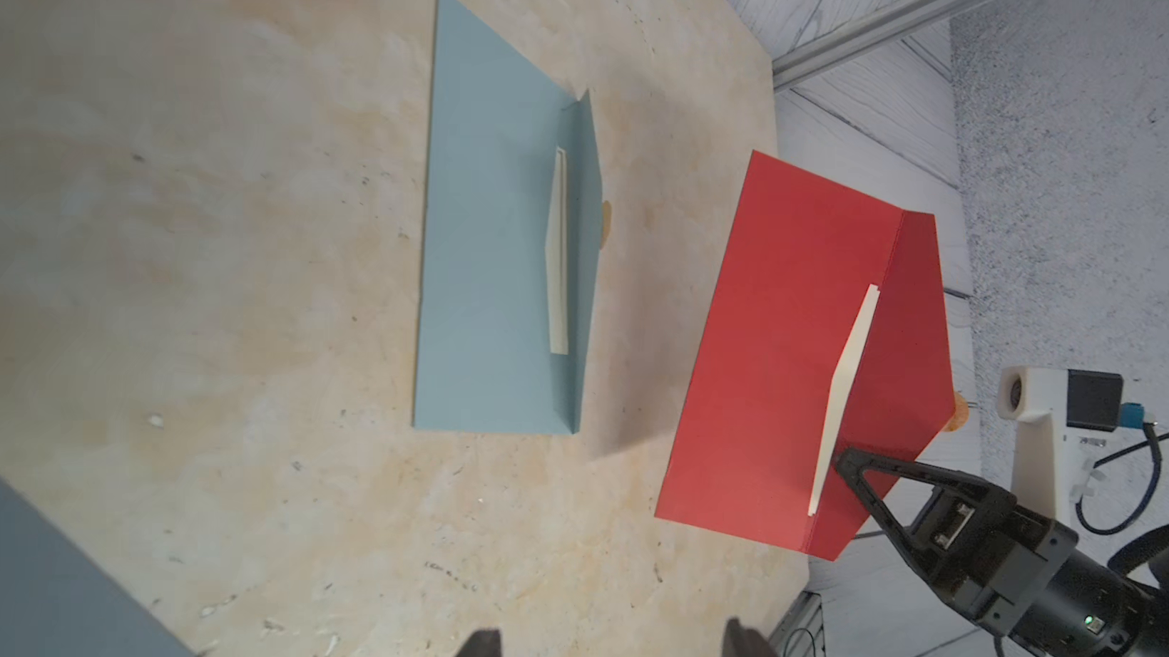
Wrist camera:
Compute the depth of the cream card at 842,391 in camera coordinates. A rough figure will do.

Close to 29 cm.

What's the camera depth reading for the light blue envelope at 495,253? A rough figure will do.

Maybe 27 cm.

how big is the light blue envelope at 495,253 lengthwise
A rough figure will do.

Approximately 22 cm.

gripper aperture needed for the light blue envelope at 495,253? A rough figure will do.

I'd say 11 cm.

